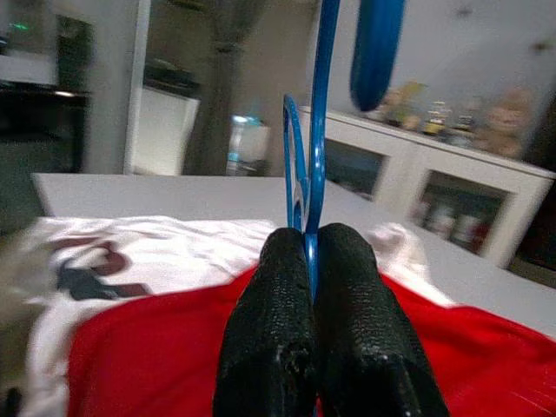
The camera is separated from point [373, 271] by eight centimetres.
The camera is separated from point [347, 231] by nine centimetres.
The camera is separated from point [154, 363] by twenty-five centimetres.
